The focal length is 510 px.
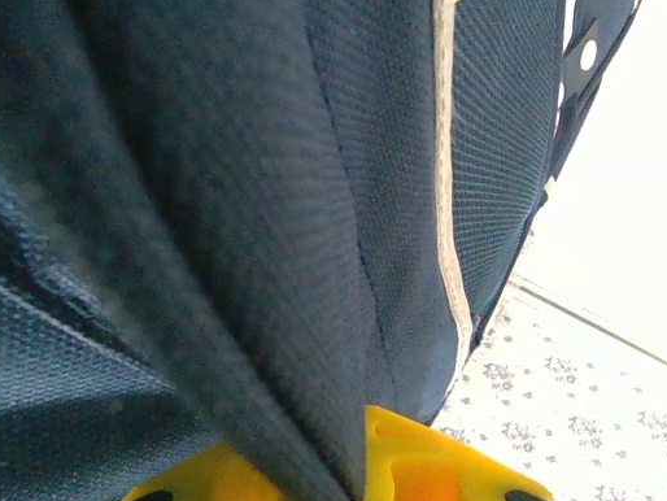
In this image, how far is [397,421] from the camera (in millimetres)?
81

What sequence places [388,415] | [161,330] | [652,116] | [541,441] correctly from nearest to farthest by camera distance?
[161,330]
[388,415]
[652,116]
[541,441]

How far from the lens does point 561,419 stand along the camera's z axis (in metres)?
0.683

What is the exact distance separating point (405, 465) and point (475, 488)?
0.011 meters

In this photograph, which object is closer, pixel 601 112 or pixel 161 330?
pixel 161 330

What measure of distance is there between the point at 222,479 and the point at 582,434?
722 millimetres

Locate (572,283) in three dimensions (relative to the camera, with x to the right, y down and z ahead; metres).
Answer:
(0.329, 0.045, 0.703)

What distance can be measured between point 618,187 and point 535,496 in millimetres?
535

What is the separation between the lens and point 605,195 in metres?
0.536

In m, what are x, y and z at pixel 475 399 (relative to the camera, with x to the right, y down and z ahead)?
(0.199, 0.209, 0.719)

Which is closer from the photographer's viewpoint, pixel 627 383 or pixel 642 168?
pixel 642 168

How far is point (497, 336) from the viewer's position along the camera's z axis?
2.519 ft

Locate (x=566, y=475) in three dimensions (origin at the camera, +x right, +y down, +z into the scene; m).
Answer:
(0.293, 0.284, 0.644)

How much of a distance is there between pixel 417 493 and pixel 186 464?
0.105ft

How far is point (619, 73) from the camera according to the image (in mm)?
421

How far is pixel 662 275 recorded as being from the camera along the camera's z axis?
1.885ft

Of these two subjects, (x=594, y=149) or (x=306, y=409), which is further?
(x=594, y=149)

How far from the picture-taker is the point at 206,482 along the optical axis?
6.5 cm

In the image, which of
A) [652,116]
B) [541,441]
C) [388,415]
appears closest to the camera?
[388,415]

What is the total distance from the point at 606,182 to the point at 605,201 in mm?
31

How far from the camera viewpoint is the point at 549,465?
0.654 meters

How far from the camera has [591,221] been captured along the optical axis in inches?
22.88

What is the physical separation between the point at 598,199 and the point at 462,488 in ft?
1.830
